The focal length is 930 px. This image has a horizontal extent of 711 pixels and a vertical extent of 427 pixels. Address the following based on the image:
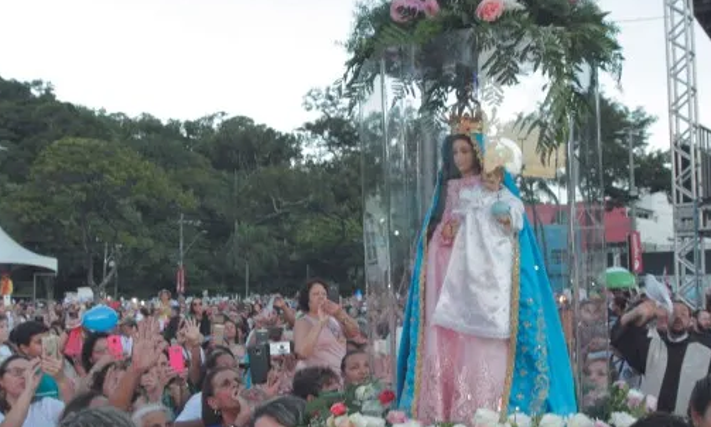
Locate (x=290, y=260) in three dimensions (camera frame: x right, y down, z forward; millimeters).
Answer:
(-3481, 2538, 49899)

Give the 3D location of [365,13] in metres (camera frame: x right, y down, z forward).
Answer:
(0.05, -1.04, 4.87)

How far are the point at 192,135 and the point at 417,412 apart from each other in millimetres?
66573

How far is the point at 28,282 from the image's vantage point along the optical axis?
53.8 metres

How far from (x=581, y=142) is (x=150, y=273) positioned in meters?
47.9

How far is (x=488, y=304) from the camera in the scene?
4.26m

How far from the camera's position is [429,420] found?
4.23 m

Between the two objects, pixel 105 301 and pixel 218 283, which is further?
pixel 218 283

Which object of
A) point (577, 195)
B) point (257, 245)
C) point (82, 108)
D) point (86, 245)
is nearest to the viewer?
point (577, 195)

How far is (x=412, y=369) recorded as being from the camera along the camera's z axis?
4.52 meters

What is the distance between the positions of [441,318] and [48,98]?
2465 inches

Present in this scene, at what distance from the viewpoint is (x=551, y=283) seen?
4611mm

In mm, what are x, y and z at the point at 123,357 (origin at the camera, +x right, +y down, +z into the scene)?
(-1827, 1131, 7340)

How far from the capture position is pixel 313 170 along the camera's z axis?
176ft

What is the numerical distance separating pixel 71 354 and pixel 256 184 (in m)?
46.0

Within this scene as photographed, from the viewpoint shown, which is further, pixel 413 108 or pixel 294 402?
pixel 413 108

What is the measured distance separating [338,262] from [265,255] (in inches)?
292

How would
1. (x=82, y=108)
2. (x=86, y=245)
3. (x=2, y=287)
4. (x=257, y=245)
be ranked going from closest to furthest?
(x=2, y=287)
(x=86, y=245)
(x=257, y=245)
(x=82, y=108)

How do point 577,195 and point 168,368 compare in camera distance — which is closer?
point 577,195

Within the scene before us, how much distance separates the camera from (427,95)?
4.87m

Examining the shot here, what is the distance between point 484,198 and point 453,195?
6.9 inches

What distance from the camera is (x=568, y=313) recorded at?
4.67 meters

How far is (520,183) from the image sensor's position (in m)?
4.59
